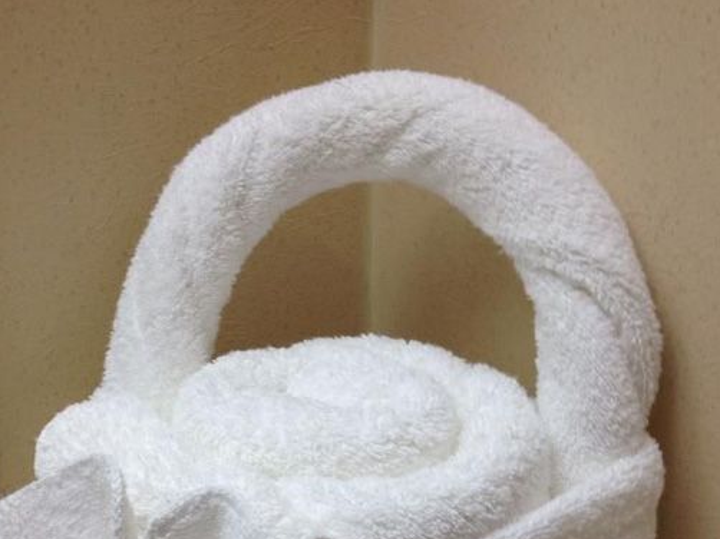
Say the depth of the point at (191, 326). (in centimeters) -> Roughly 82.2 cm from the viewpoint.
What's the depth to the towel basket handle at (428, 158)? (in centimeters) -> I'd say 79.7 cm.
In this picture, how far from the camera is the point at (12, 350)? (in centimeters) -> I'd estimate 89.1 cm.
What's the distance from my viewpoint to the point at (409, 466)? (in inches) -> 29.0 in, roughly.
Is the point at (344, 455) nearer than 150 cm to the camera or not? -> yep
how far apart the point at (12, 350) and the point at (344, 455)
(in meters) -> Approximately 0.247 m.
